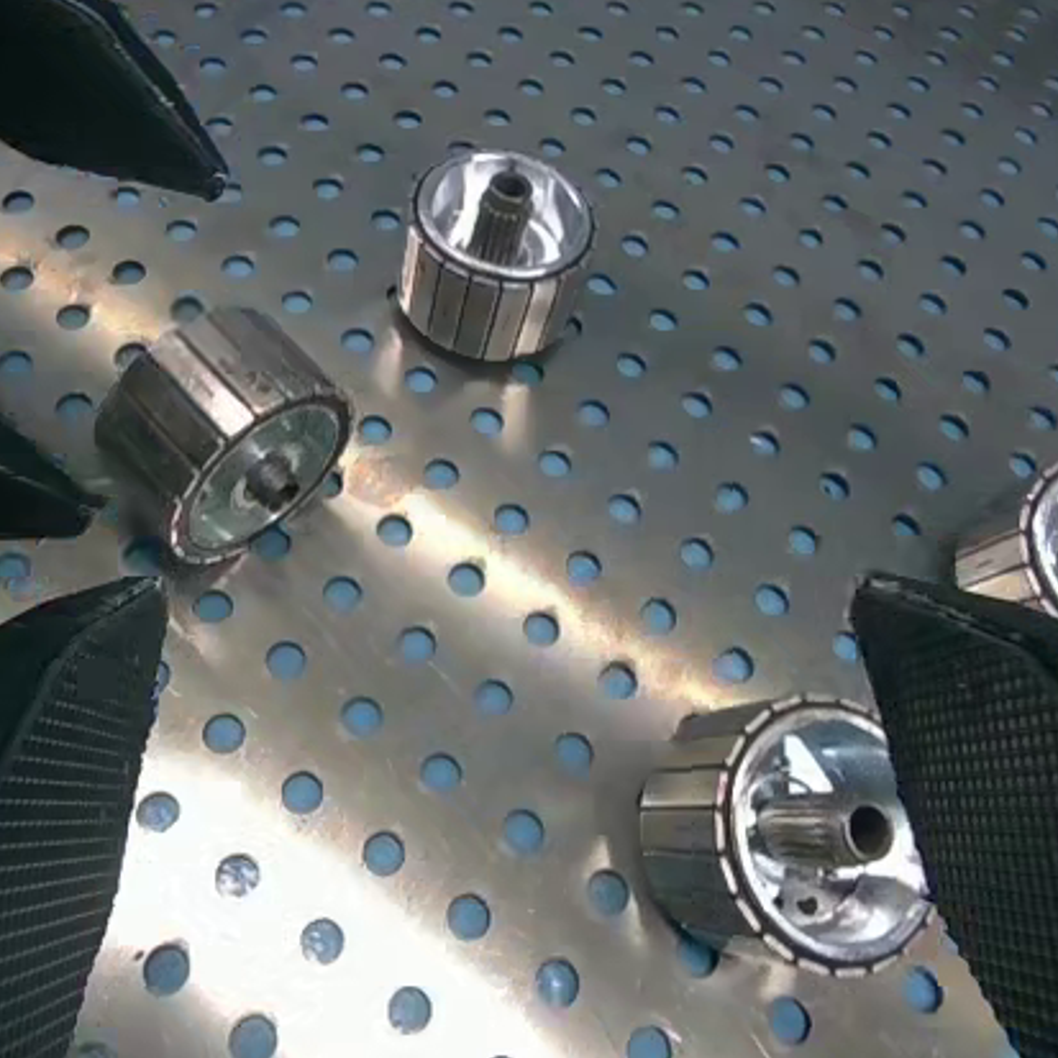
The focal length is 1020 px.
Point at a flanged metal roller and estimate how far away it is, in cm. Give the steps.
Position in the image: (498, 244)
Edges: (411, 235), (580, 277)
Apparent size = sqrt((580 - 411)**2 + (277 - 235)**2) = 174 px
Physical size ~ 3.3 cm
Depth = focal length * physical size / apparent size = 1020 * 3.3 / 174 = 19.3 cm
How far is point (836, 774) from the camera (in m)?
0.14
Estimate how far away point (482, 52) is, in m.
0.26
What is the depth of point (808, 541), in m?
0.20
